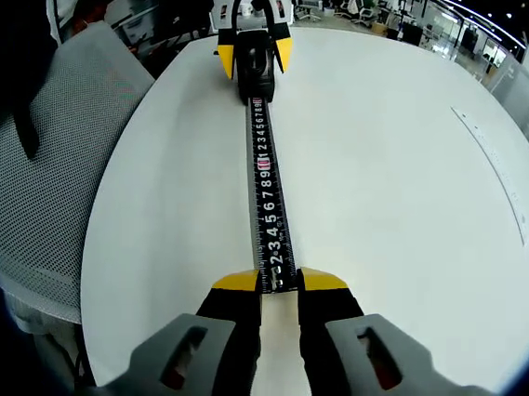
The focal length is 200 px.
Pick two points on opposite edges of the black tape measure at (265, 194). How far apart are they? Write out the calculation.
Real size ≈ 2.3 cm
Opposite edges: (251, 197), (282, 192)
Size in pixels = √((282 − 251)² + (197 − 192)²) = 31 px
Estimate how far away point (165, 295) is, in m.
0.116
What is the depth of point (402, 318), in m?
0.100
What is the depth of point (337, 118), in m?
0.219
